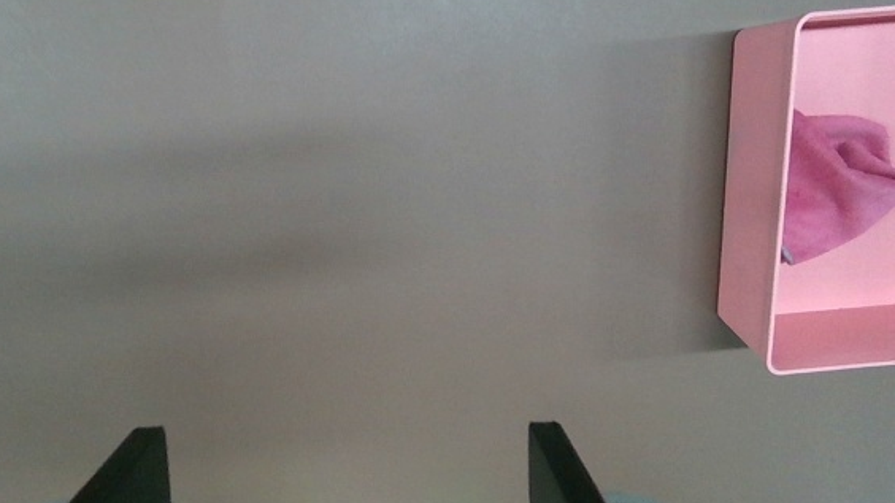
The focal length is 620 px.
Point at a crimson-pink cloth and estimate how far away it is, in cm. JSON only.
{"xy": [840, 191], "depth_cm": 57.2}
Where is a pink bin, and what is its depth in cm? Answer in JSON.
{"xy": [819, 314], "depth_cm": 64.7}
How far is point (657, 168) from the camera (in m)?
0.610
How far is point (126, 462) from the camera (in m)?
0.130
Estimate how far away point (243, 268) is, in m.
0.617
